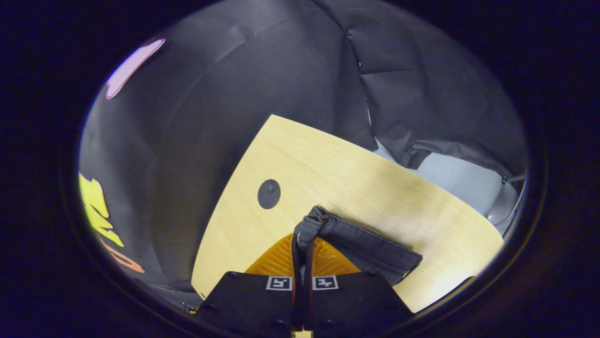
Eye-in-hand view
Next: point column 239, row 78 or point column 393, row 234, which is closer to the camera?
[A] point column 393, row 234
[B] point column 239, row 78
A
